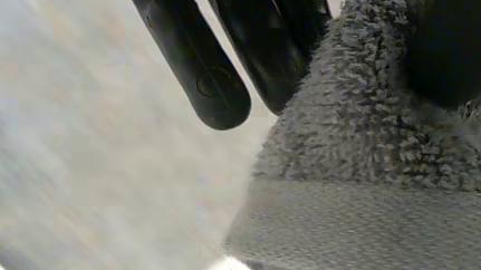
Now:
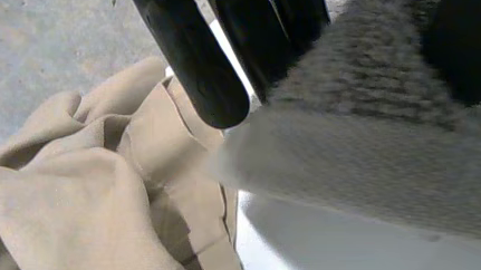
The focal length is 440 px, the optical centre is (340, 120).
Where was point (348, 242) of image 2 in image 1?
out of view
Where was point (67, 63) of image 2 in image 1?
[218, 215]
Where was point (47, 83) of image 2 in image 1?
[202, 228]
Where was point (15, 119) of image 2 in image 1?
[174, 252]
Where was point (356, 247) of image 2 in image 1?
out of view
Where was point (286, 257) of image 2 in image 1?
out of view
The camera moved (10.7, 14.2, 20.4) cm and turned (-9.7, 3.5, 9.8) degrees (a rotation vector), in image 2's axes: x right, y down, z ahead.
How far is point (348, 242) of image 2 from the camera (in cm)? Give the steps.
In image 1: out of view, so can't triangulate
Depth ~ 14.8 cm
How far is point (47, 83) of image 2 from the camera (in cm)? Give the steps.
In image 1: (202, 228)
Lens distortion: small
Without the rotation = (202, 228) rotated by (9.7, -3.5, -9.8) degrees = (191, 177)
Shift in x = 191 - 47 = 144 px
Pixels from centre = 191 - 340 = -149 px
Depth = (focal length * move right - pixels from centre * move ahead) / shift = (440 * 10.7 - (-149) * 20.4) / 144 = (4708 - (-3039.6)) / 144 = 7747.6 / 144 = 53.8 cm
